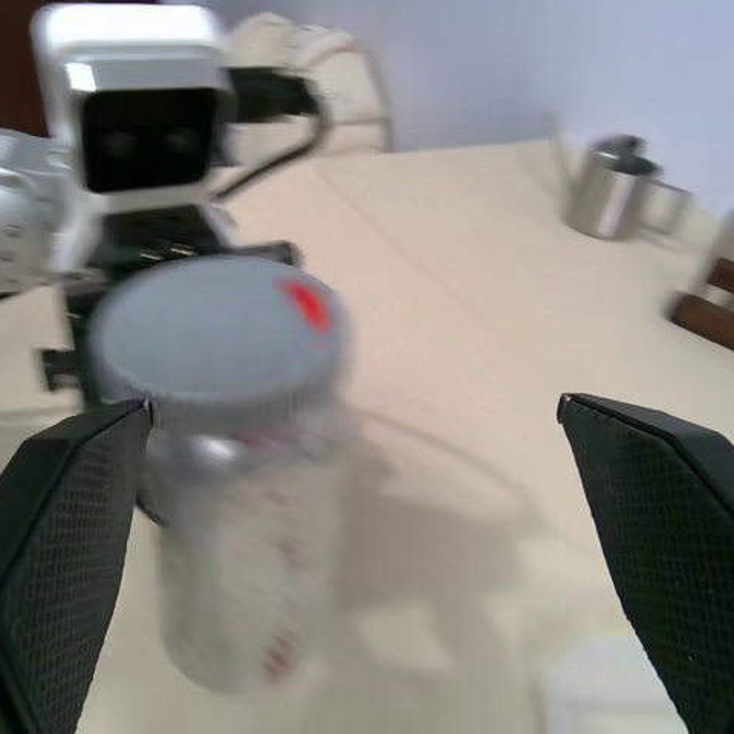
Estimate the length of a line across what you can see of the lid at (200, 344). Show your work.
Physical size ≈ 5.1 cm
Edges: (90, 344), (346, 344)
Apparent size = 346 - 90 = 256 px
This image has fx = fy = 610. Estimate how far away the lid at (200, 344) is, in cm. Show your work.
Depth = focal length * physical size / apparent size = 610 * 5.1 / 256 = 12.2 cm
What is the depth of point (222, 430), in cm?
11.1
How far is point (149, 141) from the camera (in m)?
0.171
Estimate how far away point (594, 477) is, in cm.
9.4
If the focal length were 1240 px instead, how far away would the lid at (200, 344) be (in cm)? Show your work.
Depth = focal length * physical size / apparent size = 1240 * 5.1 / 256 = 24.7 cm
